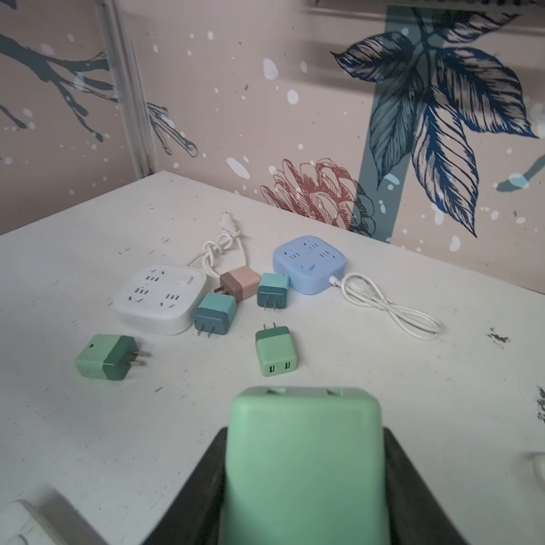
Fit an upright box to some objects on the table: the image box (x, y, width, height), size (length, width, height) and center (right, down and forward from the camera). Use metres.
1. teal charger: [194, 292, 43, 44]; [0.045, 0.044, 0.028]; [-0.071, 0.052, 0.406] m
2. white cable: [329, 272, 115, 69]; [0.161, 0.042, 0.015]; [0.162, 0.042, 0.432] m
3. teal charger: [257, 273, 33, 36]; [0.041, 0.040, 0.028]; [0.002, 0.027, 0.440] m

